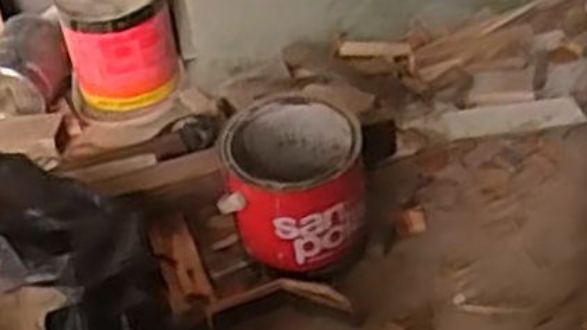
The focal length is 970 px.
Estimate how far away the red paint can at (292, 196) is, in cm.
107.6
